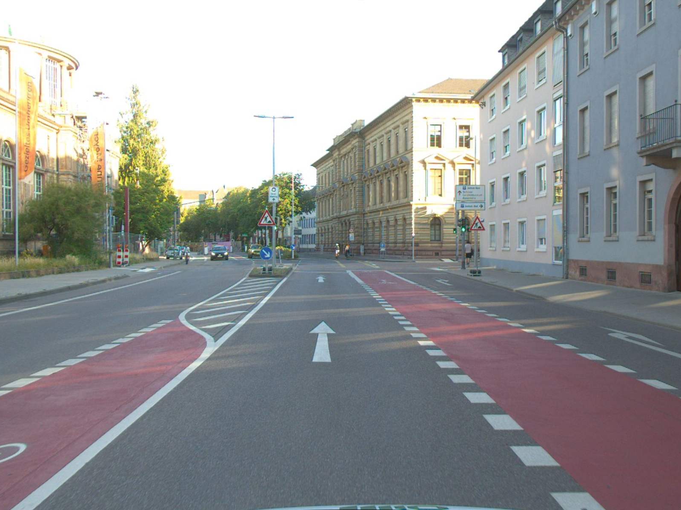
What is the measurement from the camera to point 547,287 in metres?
24.8

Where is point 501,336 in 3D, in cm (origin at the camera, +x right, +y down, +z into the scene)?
(269, 130, 1139)

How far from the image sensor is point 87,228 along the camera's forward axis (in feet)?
138

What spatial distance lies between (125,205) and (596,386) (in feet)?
215

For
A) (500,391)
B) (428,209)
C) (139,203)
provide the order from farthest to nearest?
1. (428,209)
2. (139,203)
3. (500,391)

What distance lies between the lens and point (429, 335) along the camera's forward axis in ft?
37.6

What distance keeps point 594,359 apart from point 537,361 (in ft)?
3.18

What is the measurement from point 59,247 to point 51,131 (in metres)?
12.0

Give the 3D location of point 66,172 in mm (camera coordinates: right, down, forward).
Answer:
(-20366, -5882, 51627)

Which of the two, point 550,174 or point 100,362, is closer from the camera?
point 100,362

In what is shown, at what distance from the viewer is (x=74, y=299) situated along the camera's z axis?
20139 mm

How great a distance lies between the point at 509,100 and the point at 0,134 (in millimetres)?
30813

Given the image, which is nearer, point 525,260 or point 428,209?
point 525,260

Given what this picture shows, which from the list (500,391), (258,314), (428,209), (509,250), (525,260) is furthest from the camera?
(428,209)

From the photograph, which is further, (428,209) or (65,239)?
(428,209)

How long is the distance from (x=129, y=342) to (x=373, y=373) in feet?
14.5

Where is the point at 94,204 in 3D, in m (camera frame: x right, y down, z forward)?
(-15.33, -3.03, 43.25)

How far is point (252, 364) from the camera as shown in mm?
8589

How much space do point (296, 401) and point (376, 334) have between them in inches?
200

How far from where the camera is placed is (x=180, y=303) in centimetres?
1786

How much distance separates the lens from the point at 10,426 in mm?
5818

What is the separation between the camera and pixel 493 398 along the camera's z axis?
6.78 metres

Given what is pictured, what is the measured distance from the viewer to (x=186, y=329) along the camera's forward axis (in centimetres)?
1210
